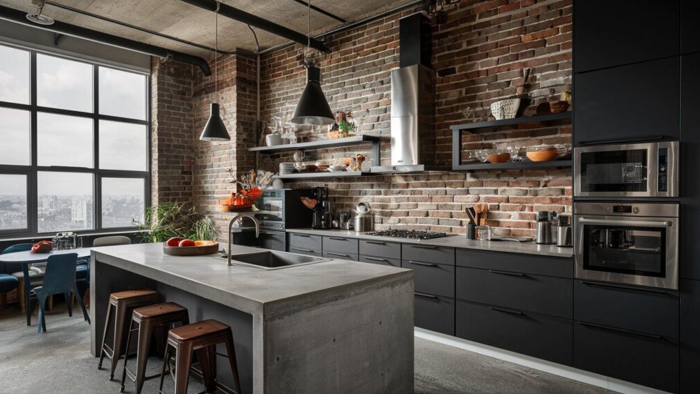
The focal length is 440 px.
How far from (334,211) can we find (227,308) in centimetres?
277

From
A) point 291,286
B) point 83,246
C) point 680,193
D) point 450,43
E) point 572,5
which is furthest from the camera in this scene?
point 83,246

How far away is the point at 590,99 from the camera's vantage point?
3080 mm

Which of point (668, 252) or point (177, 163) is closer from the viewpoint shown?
point (668, 252)

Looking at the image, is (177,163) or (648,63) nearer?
(648,63)

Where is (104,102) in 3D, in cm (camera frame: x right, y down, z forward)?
(-344, -132, 613)

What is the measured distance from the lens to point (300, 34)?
205 inches

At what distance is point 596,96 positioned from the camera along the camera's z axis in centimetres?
305

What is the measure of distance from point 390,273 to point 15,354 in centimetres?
334

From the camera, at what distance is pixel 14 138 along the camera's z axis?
5.36 m

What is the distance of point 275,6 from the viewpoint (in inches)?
189

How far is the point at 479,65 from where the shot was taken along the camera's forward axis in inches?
166

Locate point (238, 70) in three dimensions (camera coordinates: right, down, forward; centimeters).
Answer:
(-156, -178, 615)

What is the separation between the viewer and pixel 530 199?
3904 mm

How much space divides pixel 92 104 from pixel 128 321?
389 centimetres

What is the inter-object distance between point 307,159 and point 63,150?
3210 mm

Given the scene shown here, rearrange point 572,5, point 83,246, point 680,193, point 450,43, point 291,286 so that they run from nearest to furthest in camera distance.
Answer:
1. point 291,286
2. point 680,193
3. point 572,5
4. point 450,43
5. point 83,246

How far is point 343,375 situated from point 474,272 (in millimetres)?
1769

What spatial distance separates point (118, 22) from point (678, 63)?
18.5ft

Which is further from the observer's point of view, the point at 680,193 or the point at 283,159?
the point at 283,159

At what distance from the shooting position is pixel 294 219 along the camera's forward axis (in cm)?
539

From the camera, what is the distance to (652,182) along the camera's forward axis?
282 centimetres

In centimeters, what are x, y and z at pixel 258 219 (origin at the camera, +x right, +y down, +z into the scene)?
(-118, 30, 567)
